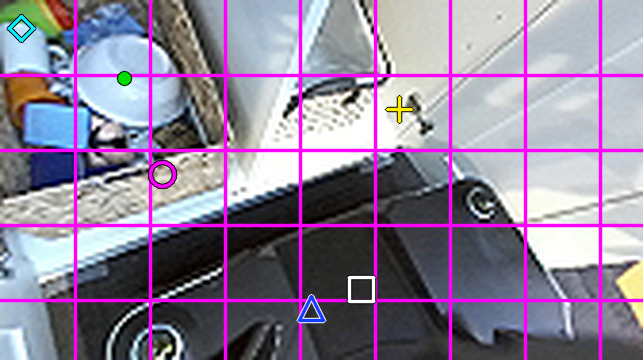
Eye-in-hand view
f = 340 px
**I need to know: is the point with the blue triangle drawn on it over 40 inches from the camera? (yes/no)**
No

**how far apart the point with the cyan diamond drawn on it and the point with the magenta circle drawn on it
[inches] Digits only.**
14.1

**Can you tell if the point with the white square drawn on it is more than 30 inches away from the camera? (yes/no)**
No

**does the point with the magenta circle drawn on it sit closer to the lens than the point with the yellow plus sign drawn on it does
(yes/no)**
Yes

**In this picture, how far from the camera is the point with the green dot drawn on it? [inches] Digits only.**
21.2

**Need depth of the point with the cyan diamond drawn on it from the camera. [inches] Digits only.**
21.9

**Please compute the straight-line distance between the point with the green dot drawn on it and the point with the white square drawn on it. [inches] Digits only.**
19.6

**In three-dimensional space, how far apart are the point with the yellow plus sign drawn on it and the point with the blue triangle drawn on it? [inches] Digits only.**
20.2

